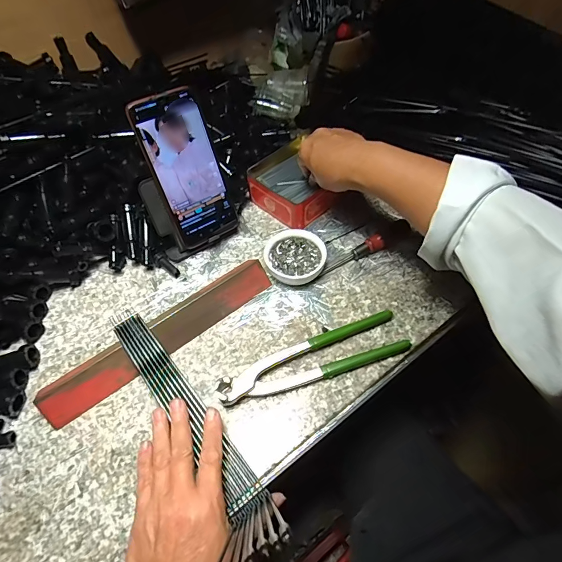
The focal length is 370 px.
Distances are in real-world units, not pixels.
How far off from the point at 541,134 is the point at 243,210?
1.270 feet

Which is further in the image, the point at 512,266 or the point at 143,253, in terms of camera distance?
the point at 143,253

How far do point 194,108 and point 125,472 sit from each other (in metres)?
0.367

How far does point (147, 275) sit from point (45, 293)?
11.7cm

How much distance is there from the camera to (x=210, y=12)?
62.0 centimetres

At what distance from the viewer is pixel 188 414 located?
0.344m

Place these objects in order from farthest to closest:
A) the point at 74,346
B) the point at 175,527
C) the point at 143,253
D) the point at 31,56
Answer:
the point at 31,56
the point at 143,253
the point at 74,346
the point at 175,527

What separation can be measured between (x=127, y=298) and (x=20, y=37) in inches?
15.40

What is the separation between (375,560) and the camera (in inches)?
14.82

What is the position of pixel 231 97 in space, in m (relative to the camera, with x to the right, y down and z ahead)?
(-0.086, -0.315, 0.640)

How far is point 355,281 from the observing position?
1.466 ft

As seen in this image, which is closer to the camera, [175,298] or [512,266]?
[512,266]

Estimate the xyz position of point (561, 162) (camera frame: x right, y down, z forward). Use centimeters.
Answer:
(33.6, -14.2, 44.7)

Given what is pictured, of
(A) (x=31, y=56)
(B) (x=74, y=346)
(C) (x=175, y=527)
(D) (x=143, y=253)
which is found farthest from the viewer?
(A) (x=31, y=56)

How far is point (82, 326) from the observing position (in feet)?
1.390

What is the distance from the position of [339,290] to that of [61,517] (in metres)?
0.339

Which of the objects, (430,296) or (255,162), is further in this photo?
(255,162)

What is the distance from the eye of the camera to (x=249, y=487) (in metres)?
0.320

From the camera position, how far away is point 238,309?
16.80 inches

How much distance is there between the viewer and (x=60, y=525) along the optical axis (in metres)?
0.311

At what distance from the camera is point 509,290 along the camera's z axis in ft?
0.951

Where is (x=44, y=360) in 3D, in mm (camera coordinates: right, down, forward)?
(-254, 85, 400)

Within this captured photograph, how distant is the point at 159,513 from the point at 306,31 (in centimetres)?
70.7
